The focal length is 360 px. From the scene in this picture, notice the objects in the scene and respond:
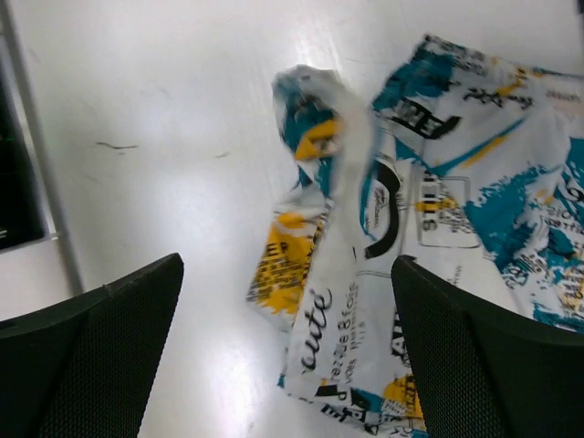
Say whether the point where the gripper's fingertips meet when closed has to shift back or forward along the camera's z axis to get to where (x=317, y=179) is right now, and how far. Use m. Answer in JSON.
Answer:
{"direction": "forward", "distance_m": 0.126}

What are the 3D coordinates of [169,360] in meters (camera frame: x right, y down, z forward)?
(-0.121, 0.134, 0.330)

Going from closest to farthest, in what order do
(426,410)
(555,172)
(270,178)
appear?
(426,410)
(555,172)
(270,178)

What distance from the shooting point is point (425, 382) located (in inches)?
4.26

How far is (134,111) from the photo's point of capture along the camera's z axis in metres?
0.325

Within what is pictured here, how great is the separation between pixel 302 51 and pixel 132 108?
162 millimetres

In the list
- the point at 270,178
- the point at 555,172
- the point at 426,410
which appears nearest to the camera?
the point at 426,410

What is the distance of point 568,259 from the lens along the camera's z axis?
25.8cm

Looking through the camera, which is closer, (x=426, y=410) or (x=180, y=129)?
(x=426, y=410)

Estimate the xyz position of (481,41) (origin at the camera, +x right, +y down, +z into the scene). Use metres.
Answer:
(0.144, -0.139, 0.282)

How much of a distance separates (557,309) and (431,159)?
0.144m

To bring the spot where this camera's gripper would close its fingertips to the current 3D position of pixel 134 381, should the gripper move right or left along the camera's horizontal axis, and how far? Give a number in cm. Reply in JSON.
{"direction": "left", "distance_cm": 4.4}

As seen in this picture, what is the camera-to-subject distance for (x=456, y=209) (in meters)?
0.256

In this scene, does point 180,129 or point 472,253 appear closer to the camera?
point 472,253

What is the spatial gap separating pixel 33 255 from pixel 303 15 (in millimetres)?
335

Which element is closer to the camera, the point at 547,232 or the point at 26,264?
the point at 547,232

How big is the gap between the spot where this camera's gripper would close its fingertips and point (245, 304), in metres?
0.183

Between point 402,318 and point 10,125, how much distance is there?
0.388 metres

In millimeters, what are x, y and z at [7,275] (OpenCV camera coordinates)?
(-286, 57, 346)

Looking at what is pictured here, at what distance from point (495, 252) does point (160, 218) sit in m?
0.278

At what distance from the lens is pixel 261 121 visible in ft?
1.014

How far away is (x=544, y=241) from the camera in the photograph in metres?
0.256

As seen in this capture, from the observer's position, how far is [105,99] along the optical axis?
0.329 m

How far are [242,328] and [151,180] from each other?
0.157 m

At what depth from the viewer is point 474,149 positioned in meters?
0.253

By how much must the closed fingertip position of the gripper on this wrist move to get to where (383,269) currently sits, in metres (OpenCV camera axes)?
(0.068, 0.020, 0.116)

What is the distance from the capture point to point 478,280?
10.04 inches
